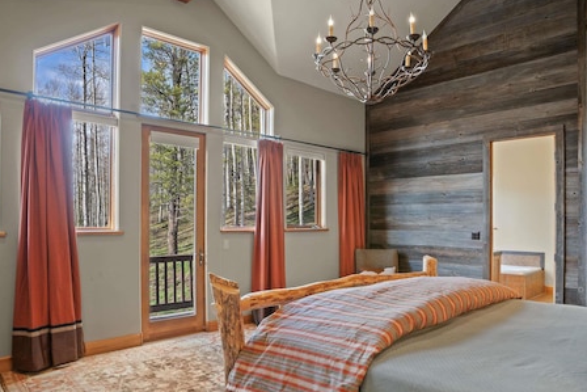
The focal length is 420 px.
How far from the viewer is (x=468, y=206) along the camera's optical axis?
5217 millimetres

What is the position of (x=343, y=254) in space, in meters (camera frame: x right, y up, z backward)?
(0.73, -0.86, -6.03)

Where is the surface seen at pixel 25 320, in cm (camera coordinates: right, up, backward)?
(-216, -101, -341)

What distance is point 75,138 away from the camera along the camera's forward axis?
13.1ft

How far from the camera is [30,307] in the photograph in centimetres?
339

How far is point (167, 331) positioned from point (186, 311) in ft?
1.04

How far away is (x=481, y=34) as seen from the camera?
520cm

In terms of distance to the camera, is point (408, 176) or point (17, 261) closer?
point (17, 261)

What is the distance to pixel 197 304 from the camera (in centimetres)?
466

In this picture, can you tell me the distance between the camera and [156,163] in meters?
4.46

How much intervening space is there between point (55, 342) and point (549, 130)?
5.27 meters

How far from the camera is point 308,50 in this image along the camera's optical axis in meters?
5.33

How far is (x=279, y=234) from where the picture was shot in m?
5.17

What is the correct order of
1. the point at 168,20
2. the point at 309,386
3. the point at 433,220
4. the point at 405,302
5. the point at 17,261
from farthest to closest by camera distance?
the point at 433,220 → the point at 168,20 → the point at 17,261 → the point at 405,302 → the point at 309,386

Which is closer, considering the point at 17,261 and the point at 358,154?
the point at 17,261

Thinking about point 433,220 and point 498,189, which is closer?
point 433,220

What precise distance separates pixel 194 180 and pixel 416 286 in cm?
307

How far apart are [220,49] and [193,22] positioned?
15.8 inches

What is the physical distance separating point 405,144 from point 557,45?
82.8 inches

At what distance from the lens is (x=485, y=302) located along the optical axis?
7.44 feet

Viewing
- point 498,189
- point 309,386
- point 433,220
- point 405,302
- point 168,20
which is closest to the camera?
point 309,386

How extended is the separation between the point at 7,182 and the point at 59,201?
0.40 metres

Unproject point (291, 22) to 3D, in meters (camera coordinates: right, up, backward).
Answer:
(-0.02, 2.00, -4.94)
